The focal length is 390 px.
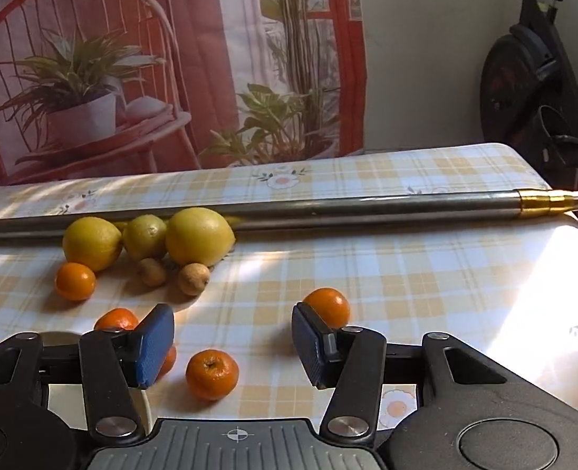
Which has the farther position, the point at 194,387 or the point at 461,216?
the point at 461,216

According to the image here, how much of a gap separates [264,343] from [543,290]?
24.8cm

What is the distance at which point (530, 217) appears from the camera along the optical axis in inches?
14.35

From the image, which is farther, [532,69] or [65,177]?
[532,69]

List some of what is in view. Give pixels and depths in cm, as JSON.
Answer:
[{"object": "mandarin", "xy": [212, 374], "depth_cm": 24.3}]

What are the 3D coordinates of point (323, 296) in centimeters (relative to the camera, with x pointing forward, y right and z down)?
(28.0, 2.5, 4.4)

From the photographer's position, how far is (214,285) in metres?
0.344

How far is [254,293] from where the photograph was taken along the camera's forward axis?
1.093ft

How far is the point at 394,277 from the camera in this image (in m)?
0.331

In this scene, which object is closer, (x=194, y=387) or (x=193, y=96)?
(x=194, y=387)

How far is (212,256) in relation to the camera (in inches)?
13.46

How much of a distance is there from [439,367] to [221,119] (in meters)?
0.841

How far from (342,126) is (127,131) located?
22.12 inches

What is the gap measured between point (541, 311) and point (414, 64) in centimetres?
121.1

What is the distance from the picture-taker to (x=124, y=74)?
66.6cm

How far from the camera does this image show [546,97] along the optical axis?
837mm

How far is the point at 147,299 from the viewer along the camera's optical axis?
1.094ft

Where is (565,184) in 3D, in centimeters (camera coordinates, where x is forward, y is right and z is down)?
(64.5, 56.3, -9.1)
